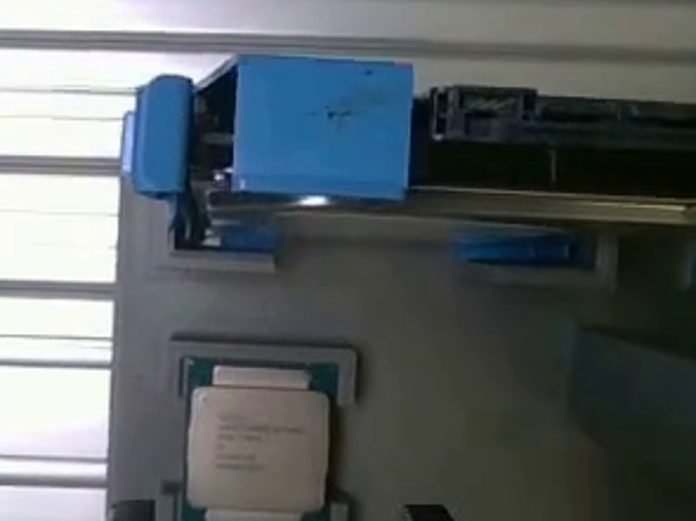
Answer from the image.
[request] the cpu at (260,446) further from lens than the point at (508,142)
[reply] yes
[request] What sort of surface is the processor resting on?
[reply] A grey fixture or tray
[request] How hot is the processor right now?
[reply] Can't tell from the photo
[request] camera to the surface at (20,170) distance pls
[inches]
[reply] 11.3 in.
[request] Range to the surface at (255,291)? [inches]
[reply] Its depth is about 11.4 in.
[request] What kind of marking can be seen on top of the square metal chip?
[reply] Lines of small printed text
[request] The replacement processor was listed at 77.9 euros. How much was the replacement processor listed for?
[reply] 77.9 euros
